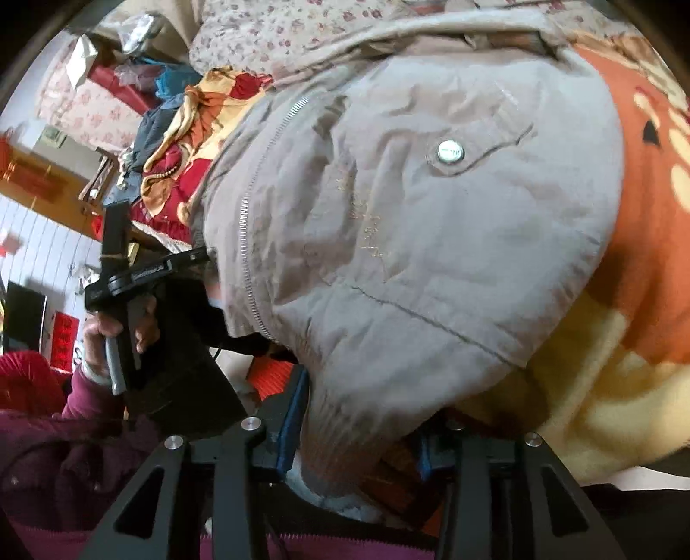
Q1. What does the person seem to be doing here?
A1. Folding or arranging a jacket

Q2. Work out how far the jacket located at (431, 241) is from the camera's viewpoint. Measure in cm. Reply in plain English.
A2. The depth is 10.9cm.

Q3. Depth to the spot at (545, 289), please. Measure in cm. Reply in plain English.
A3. It's about 7.9cm away.

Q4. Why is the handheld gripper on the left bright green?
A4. It isn't green; the gripper on the left is black.

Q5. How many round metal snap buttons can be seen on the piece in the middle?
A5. One

